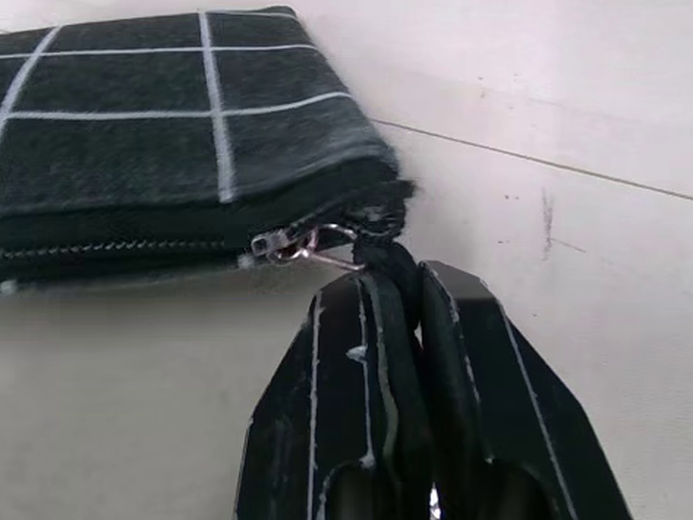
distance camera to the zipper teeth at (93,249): 10 cm.
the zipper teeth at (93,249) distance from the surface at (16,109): 4 cm.
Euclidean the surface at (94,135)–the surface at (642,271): 13 cm.
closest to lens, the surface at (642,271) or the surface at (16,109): The surface at (16,109).
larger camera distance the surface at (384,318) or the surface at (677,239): The surface at (677,239).
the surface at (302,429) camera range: 6 cm.
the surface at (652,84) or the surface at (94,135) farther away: The surface at (652,84).
